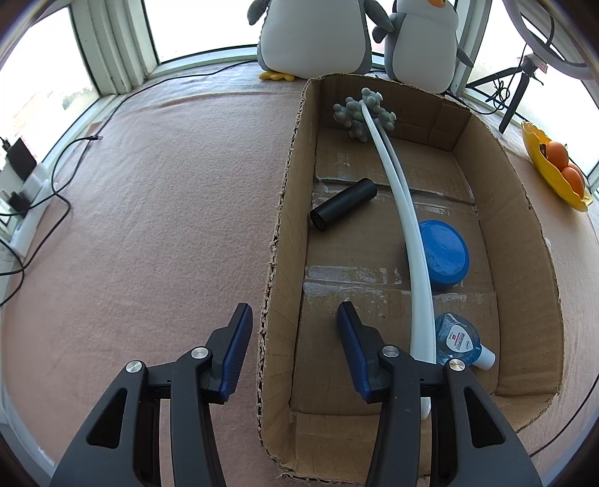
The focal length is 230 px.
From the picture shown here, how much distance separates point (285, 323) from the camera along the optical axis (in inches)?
3.78

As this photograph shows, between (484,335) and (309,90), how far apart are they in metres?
0.225

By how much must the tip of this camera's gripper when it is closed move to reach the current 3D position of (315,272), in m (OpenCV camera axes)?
(0.012, -0.021, 0.011)

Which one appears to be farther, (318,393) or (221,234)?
(221,234)

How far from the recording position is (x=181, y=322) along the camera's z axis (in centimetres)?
13.0

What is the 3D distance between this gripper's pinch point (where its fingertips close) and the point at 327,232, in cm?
5.6

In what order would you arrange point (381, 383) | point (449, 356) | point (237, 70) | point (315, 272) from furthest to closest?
point (237, 70), point (315, 272), point (449, 356), point (381, 383)

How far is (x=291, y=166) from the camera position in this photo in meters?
0.104

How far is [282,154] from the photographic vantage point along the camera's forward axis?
0.637 ft

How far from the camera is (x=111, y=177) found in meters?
0.194

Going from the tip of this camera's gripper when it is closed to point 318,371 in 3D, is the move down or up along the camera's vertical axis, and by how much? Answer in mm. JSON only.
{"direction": "down", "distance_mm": 31}

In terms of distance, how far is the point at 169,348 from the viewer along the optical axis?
0.122m

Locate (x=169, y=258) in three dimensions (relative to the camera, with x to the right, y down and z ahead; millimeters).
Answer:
(-91, 6, 150)

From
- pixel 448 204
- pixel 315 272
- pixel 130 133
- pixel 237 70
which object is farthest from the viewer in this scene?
pixel 237 70

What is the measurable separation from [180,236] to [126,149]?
18.4 cm

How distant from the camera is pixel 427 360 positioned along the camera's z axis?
93 millimetres

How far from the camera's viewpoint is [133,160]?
0.203 m

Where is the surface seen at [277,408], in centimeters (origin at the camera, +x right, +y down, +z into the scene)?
(-0.7, 6.3, 7.6)

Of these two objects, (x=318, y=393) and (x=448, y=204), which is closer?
(x=318, y=393)

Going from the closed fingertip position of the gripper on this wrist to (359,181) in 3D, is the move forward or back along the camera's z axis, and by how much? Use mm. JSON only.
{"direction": "forward", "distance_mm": 26}

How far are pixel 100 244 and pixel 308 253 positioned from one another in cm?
18.6

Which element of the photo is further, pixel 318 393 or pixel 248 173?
pixel 248 173

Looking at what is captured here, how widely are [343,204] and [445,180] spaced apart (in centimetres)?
11.7

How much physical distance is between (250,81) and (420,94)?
0.253m

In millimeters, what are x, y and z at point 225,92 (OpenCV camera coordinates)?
(-98, -219, 258)

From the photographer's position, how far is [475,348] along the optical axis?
9.7cm

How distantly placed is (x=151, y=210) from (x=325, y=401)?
193 mm
